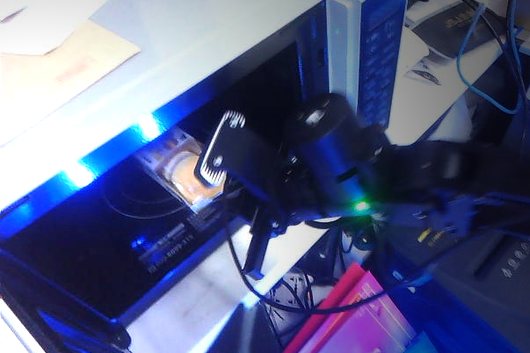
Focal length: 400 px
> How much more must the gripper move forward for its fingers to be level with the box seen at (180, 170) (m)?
0.332 metres
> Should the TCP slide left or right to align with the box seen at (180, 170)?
left
